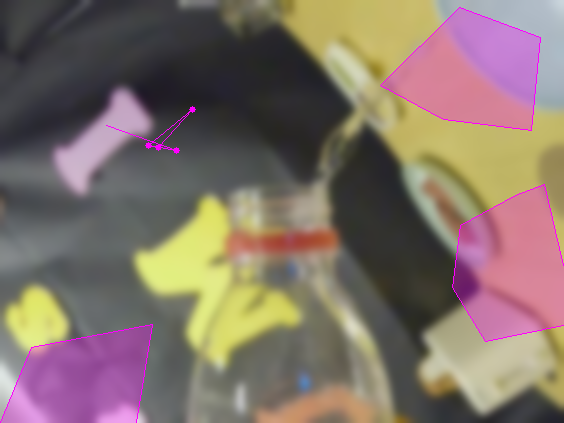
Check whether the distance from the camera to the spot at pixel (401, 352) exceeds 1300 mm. Nope
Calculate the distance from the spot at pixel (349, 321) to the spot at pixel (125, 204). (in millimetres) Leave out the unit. 926
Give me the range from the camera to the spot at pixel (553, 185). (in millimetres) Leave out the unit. 305
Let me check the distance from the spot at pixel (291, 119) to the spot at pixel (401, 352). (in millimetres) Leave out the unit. 624
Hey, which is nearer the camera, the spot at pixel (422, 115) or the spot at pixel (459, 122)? spot at pixel (459, 122)
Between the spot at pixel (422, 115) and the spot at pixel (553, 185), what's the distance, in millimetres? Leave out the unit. 251
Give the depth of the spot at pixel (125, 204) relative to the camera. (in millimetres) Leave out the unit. 933
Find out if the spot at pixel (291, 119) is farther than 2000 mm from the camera Nope
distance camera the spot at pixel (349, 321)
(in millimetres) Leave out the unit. 99
